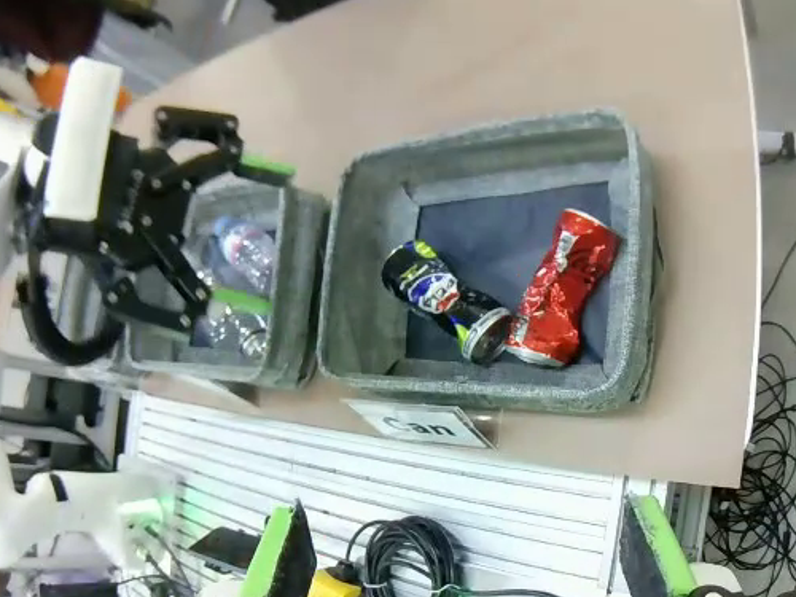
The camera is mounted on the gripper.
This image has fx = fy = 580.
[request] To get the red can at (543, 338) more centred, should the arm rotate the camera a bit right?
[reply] Yes
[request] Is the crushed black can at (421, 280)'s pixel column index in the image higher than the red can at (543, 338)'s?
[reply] No
